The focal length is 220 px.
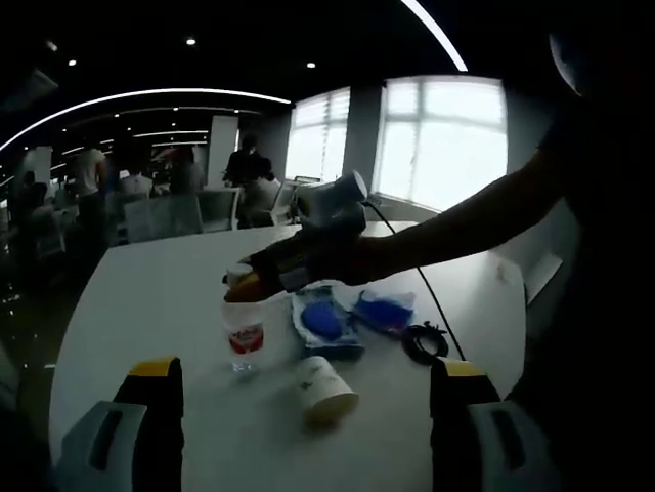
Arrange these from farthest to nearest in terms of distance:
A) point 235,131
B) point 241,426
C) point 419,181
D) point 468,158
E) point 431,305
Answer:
point 235,131, point 419,181, point 468,158, point 431,305, point 241,426

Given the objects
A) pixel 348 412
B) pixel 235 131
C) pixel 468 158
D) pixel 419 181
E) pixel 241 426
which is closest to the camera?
pixel 241 426

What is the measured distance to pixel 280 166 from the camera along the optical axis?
4.20m

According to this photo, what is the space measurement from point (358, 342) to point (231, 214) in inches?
63.75

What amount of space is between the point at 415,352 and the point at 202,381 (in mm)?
377

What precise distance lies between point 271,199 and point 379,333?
2111 millimetres

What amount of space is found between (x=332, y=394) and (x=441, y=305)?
43.8 centimetres

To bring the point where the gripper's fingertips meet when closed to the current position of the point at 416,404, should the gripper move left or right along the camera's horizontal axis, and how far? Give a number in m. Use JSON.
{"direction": "right", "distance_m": 0.155}

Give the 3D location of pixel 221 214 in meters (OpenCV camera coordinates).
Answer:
(-0.787, -0.361, 1.639)

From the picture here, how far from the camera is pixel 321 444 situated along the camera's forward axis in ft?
0.65

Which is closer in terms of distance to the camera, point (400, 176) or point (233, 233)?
point (233, 233)

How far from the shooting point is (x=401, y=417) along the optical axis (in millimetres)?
234

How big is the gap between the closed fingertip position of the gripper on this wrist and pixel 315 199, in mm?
169

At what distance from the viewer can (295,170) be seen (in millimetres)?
3966

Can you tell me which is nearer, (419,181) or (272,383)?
(272,383)

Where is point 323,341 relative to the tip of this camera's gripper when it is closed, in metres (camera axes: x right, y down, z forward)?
(0.014, 0.097, 0.242)

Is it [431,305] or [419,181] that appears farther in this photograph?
[419,181]

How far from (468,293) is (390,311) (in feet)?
1.21

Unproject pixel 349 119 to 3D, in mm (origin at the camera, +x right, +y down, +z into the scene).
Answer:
(469, -2022, 2660)

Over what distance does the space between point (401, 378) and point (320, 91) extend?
4127 mm

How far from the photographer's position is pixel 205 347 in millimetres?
324

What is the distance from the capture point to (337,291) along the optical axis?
1.780ft

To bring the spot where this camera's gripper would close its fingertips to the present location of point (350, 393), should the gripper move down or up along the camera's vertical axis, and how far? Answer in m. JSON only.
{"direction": "down", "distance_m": 0.111}

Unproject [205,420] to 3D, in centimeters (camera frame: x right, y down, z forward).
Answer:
(-15.1, 21.8, 20.1)

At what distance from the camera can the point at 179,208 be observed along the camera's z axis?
971 mm

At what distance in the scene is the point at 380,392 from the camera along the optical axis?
0.28 meters

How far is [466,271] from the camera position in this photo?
752 millimetres
